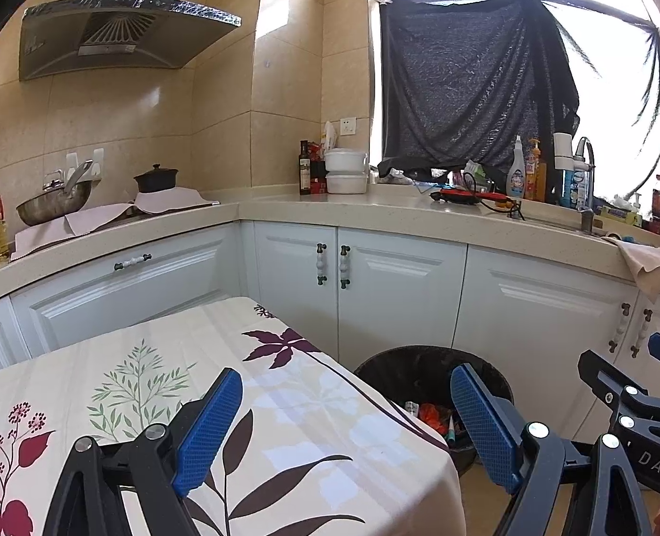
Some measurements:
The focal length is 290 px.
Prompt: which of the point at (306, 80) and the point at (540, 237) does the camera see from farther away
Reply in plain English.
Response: Ranking the point at (306, 80) and the point at (540, 237) by depth, the farther comes out as the point at (306, 80).

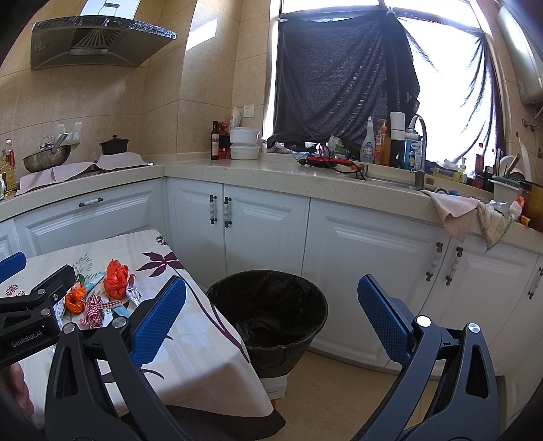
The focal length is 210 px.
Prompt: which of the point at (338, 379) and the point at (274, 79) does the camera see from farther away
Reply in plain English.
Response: Ranking the point at (338, 379) and the point at (274, 79) by depth, the farther comes out as the point at (274, 79).

